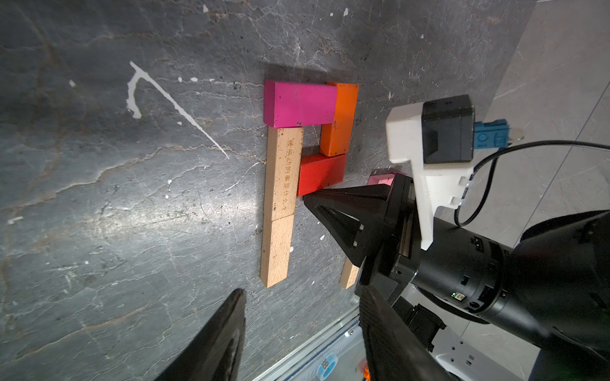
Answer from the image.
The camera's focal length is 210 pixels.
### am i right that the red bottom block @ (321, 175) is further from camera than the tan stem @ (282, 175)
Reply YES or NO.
YES

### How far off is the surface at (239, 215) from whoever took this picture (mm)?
roughly 177 mm

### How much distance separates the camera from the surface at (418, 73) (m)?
roughly 0.276 m

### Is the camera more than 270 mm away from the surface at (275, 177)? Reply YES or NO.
NO

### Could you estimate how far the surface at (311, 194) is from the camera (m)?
roughly 0.206 m

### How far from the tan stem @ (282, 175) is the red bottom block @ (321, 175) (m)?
roughly 0.046 m

